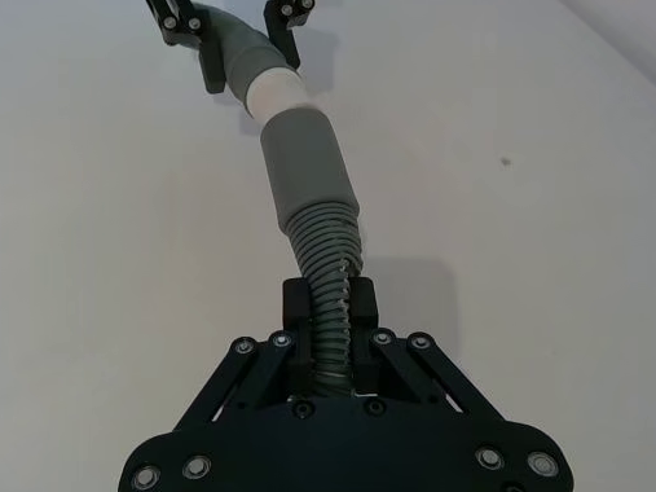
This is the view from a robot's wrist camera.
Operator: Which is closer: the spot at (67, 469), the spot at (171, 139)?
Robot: spot at (67, 469)
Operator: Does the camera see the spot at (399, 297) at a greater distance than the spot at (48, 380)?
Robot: Yes.
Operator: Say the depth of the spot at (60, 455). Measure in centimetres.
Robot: 19.1
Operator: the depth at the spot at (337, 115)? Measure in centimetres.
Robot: 32.9
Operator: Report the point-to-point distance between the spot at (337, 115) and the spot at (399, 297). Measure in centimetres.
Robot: 13.3
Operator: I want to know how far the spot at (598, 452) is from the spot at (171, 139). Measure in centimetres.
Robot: 26.1
